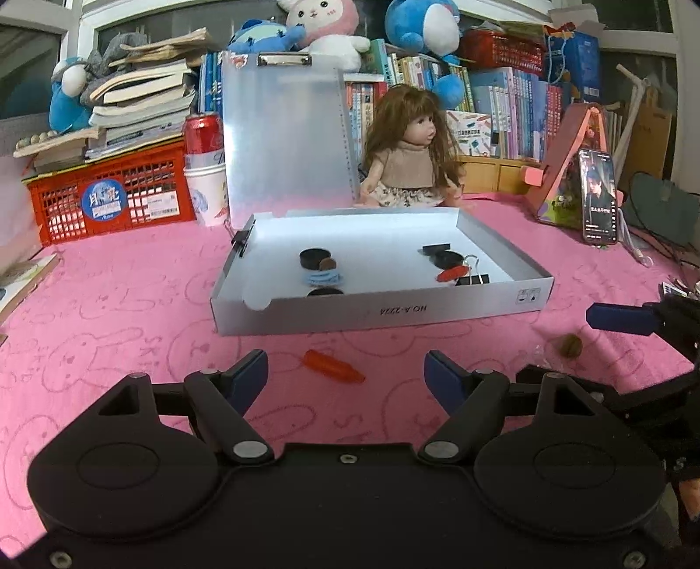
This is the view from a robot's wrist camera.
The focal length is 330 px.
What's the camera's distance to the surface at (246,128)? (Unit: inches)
19in.

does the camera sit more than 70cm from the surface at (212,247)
no

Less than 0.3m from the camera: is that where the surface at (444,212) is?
no

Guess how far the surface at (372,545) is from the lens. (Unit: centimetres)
I'd say 4cm.

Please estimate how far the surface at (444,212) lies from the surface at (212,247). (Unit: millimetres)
The distance is about 333mm.

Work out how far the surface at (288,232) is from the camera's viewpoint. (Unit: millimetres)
Looks like 439mm.

